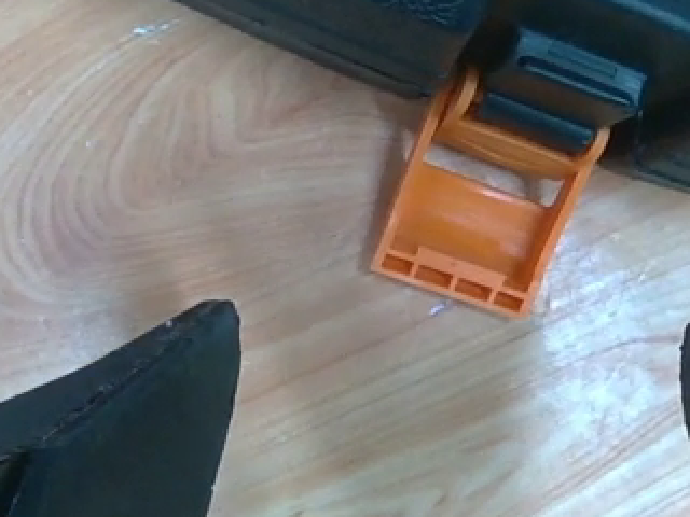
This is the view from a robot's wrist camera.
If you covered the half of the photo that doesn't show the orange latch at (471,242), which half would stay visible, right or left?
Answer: Right.
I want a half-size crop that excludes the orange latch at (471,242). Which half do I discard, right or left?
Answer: Right.
